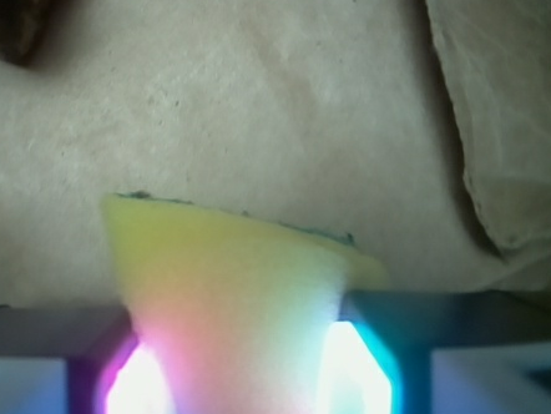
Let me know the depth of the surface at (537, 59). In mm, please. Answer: approximately 81 millimetres
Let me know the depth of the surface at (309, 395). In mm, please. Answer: approximately 72 millimetres
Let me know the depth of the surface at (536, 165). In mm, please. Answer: approximately 79 millimetres
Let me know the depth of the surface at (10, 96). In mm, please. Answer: approximately 68 millimetres
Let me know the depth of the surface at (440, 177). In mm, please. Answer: approximately 79 millimetres
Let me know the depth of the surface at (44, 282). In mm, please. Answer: approximately 70 millimetres
